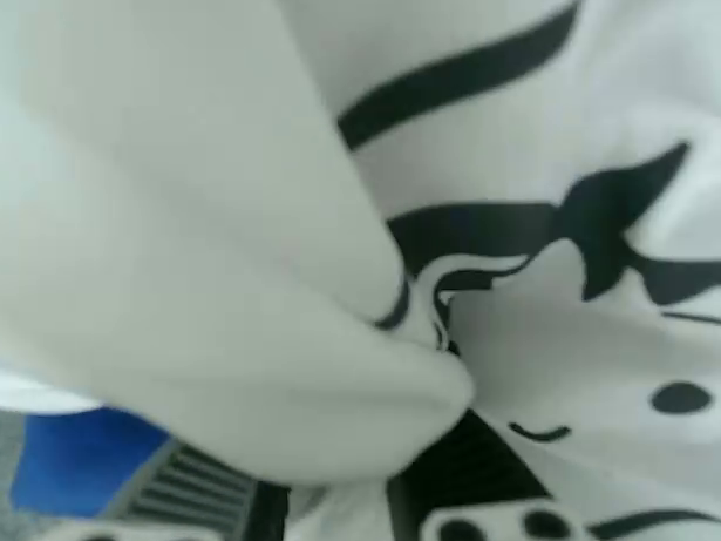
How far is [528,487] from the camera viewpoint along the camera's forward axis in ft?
0.38

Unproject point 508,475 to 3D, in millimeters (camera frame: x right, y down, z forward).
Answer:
(34, 47, 121)

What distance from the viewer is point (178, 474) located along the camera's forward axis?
0.12m

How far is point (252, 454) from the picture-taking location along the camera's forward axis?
129mm

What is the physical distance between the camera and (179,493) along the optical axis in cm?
11.5

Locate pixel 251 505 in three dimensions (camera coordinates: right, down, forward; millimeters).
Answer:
(-24, 51, 116)

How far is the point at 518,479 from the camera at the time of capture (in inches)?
4.70

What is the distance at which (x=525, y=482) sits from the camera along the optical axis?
0.12 m

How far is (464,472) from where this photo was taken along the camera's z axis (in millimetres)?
125

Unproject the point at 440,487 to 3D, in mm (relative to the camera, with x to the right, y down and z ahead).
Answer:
(18, 50, 121)

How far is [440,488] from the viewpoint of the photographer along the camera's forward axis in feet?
0.40

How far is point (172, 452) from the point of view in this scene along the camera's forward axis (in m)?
0.13
